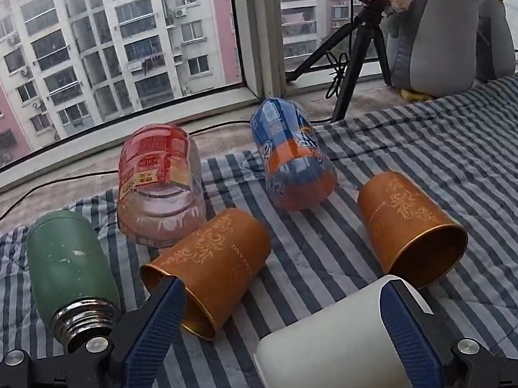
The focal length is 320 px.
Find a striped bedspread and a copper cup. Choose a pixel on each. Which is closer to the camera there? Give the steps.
Striped bedspread: pixel (517, 165), depth ~ 33.8 cm
Copper cup: pixel (217, 262), depth ~ 20.2 cm
Comparison: 20.2 < 33.8
Closer to the camera: copper cup
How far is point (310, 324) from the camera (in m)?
0.17
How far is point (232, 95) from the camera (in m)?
0.49
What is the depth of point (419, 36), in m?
0.44
